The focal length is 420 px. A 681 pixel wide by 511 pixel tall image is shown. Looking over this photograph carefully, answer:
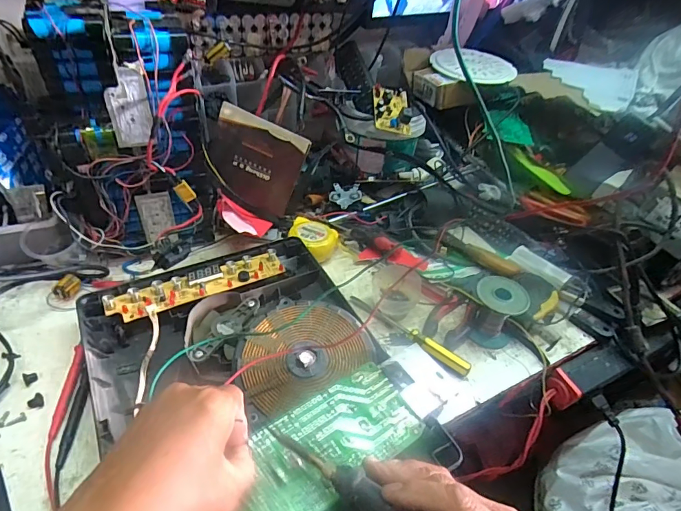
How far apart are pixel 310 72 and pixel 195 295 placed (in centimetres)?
39.5

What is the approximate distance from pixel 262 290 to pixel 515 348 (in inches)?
12.36

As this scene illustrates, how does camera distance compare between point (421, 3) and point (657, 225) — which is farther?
point (421, 3)

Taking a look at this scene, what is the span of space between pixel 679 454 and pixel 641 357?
5.46 inches

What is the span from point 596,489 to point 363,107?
2.033 ft

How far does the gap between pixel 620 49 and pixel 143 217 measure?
828mm

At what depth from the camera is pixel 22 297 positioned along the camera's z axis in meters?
0.509

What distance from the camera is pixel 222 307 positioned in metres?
0.486

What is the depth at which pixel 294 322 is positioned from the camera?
0.450m

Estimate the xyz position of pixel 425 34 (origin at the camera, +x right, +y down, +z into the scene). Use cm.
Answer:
(15.7, -41.0, 77.5)

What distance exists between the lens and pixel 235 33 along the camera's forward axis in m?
0.609

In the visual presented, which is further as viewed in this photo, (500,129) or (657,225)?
(500,129)

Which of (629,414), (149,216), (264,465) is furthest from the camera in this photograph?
(629,414)

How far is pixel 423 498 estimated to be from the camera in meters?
0.268

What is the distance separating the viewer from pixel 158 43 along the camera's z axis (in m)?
0.412

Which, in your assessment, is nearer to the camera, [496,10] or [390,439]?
[390,439]

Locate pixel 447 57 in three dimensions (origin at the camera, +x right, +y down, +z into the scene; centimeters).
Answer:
(18.5, -34.1, 72.1)

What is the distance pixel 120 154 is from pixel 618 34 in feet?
2.724

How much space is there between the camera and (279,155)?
0.603 meters

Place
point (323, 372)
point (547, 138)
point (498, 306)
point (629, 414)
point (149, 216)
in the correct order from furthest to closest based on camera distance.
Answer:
point (547, 138) → point (629, 414) → point (149, 216) → point (498, 306) → point (323, 372)

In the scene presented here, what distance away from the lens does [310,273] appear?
1.748 ft

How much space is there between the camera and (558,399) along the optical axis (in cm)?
50.9

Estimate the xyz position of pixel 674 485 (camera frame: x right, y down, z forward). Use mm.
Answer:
(418, 288, 523)
